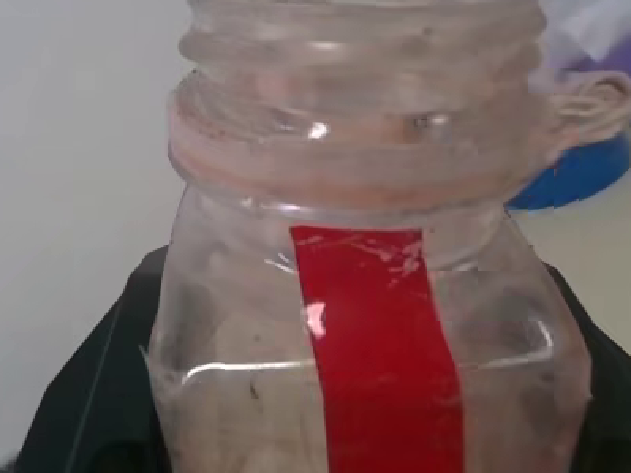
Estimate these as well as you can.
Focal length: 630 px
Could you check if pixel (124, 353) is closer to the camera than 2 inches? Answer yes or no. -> no
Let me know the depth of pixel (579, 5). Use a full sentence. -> From the viewpoint of this photo, pixel (579, 5) is 24.0 inches away.
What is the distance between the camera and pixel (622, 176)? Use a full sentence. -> The photo places pixel (622, 176) at a depth of 20.6 inches.
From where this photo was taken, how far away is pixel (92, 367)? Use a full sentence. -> Along the camera's viewing axis, pixel (92, 367) is 2.6 inches out.
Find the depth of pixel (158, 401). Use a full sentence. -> Measured from the camera, pixel (158, 401) is 2.4 inches away.
